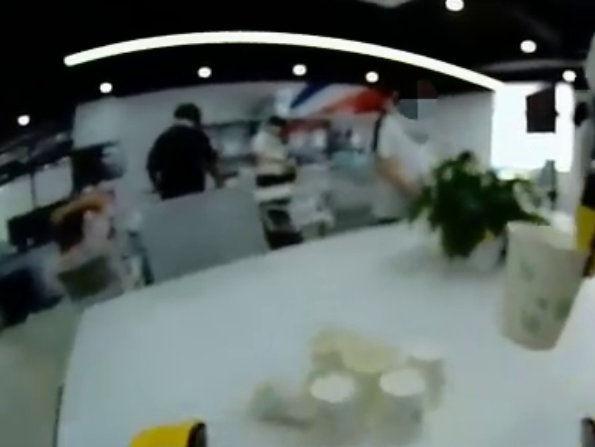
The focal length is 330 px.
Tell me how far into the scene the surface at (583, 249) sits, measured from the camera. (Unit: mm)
152 mm.
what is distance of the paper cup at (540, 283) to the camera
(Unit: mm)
166 mm.
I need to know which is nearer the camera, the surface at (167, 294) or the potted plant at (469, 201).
The potted plant at (469, 201).
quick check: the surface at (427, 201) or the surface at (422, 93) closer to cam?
The surface at (427, 201).
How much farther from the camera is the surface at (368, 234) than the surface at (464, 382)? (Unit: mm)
910 mm.
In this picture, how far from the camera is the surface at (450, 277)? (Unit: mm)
797 mm.
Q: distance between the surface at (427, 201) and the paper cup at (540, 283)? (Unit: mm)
726 mm.
